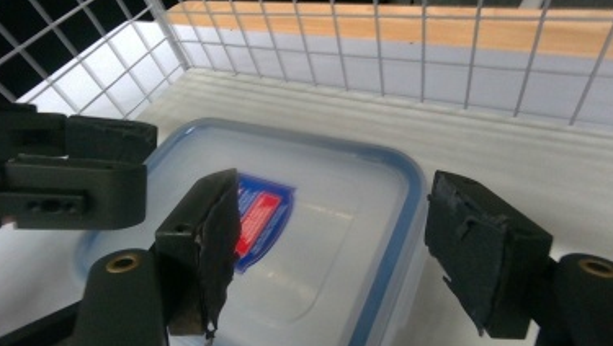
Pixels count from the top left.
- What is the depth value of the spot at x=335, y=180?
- Around 7.4 inches.
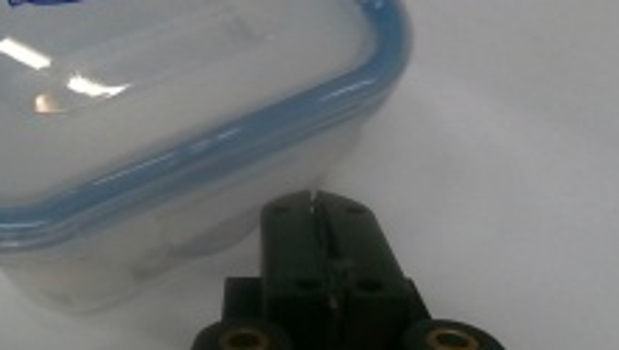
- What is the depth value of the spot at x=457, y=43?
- Around 7.5 inches.
